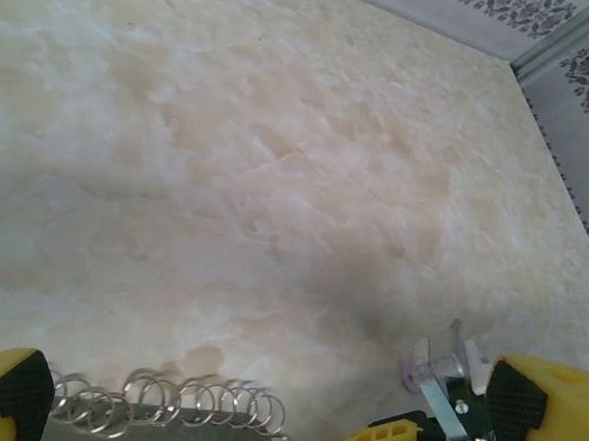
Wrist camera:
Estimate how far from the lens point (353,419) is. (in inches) Maybe 12 in.
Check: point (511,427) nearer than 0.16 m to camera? Yes
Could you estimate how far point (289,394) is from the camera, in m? 0.29 m, roughly.
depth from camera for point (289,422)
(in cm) It's roughly 28 cm from the lens.
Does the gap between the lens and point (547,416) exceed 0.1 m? No
